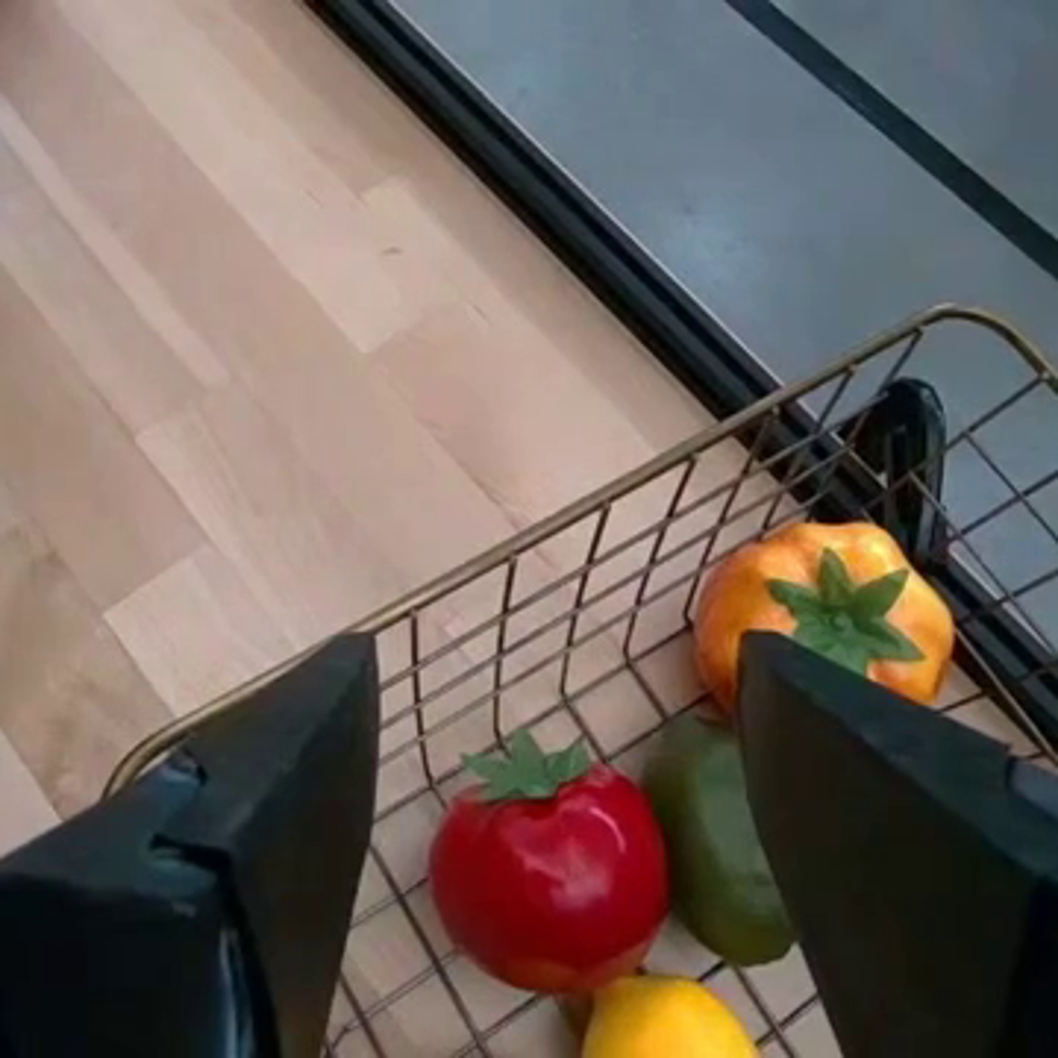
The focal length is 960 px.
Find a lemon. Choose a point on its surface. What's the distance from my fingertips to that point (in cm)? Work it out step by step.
Where the fingertips would meet: pixel (563, 697), depth: about 10.9 cm
Lemon: pixel (668, 1018), depth: about 28.0 cm
Ahead = object depth - fingertip depth = 28.0 - 10.9 = 17.1 cm
Right of the fingertips: about 4.8 cm
Down from the fingertips: about 12.4 cm
Distance = sqrt(ahead^2 + right^2 + down^2) = sqrt(17.1^2 + 4.8^2 + 12.4^2) = 21.7 cm
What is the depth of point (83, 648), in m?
0.339
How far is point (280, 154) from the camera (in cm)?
43.1
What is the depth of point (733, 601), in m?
0.326
